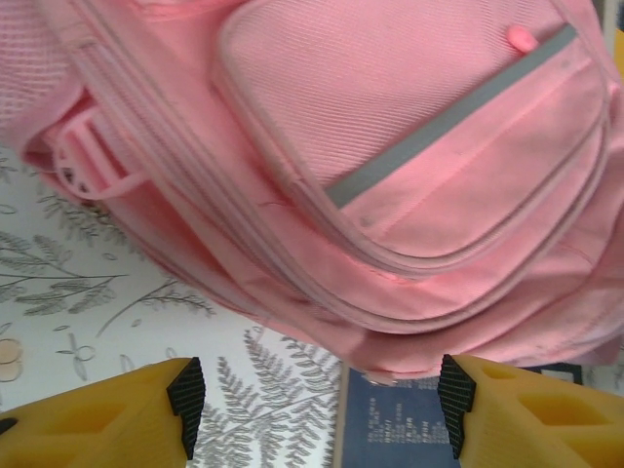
[INFO] greater camera distance (point [318, 214], point [169, 290]): Point [169, 290]
[INFO] the bag at [390, 146] distance from lens: 168 mm
[INFO] farther one between point [516, 228] and point [272, 100]: Point [516, 228]
